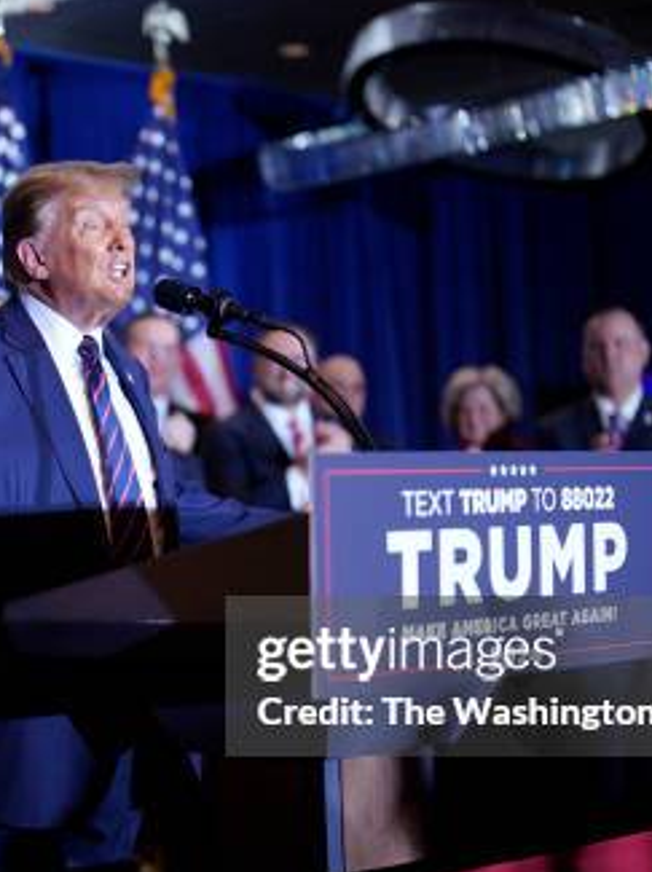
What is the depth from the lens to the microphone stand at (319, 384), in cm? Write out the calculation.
Opposite edges: (208, 318), (375, 445)
Physical span across the line of sight: about 28.0 cm
Span in the image = sqrt((375 - 208)^2 + (445 - 318)^2) = 210 px
Focal length: about 1710 px
Distance from the camera = focal length * physical span / span in the image = 1710 * 28.0 / 210 = 228.0 cm
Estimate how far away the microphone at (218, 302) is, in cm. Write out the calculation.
Opposite edges: (156, 283), (269, 327)
Physical span across the line of sight: about 16.3 cm
Span in the image = sqrt((269 - 156)^2 + (327 - 283)^2) = 121 px
Distance from the camera = focal length * physical span / span in the image = 1710 * 16.3 / 121 = 230.4 cm
